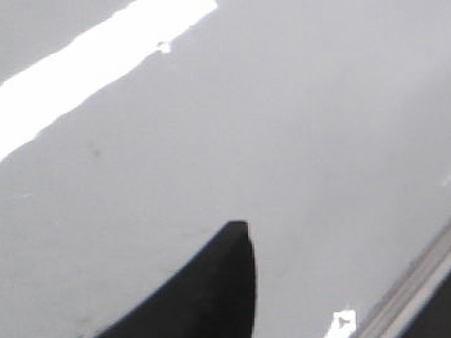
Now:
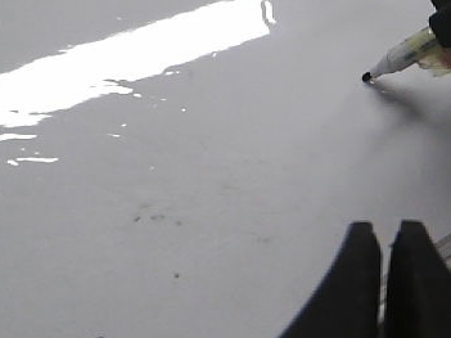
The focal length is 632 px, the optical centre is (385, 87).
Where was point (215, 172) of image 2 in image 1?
[155, 257]
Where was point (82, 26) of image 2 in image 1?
out of view
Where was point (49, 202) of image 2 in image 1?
out of view
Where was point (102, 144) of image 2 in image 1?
[17, 267]
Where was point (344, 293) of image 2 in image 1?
on the gripper
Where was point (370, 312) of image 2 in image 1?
on the gripper
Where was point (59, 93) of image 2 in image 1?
out of view
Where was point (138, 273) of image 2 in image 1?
out of view
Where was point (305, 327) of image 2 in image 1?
on the gripper
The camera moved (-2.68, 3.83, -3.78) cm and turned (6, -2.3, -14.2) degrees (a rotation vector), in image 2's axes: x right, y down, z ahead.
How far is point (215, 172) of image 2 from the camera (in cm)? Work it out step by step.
Match in image 1: (155, 257)
Lens distortion: small
Without the rotation = (155, 257) rotated by (-6, 2.3, 14.2) degrees = (134, 266)
Shift in y = 266 − 172 = 94 px
Pixels from centre = 266 − 87 = 179 px
Depth = (focal length × move down − pixels from centre × move ahead) ÷ shift = (632 × 3.83 − 179 × (-3.78)) ÷ 94 = (2420.56 − (-676.62)) ÷ 94 = 3097.18 ÷ 94 = 32.9 cm
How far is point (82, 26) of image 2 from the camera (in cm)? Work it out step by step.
Match in image 1: out of view, so can't triangulate
Depth ≈ 33.5 cm
